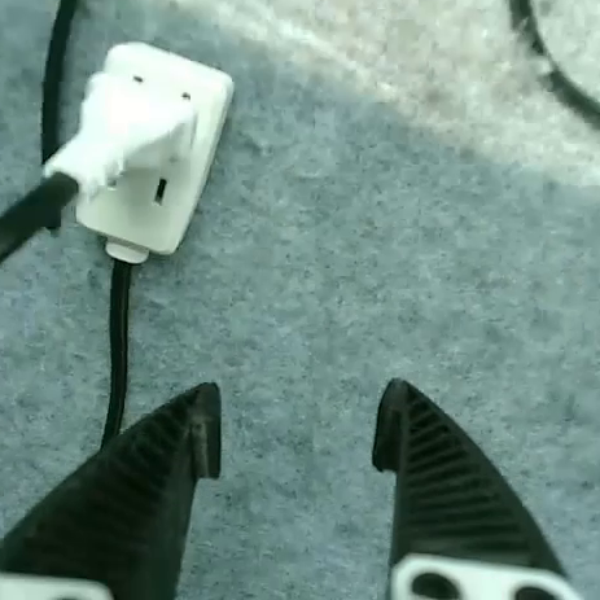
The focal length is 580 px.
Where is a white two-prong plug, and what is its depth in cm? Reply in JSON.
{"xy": [139, 156], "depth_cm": 13.0}
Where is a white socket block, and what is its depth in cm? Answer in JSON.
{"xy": [144, 211], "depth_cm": 15.9}
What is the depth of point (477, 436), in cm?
19.3
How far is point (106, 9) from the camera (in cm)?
15.3
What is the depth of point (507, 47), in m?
0.157
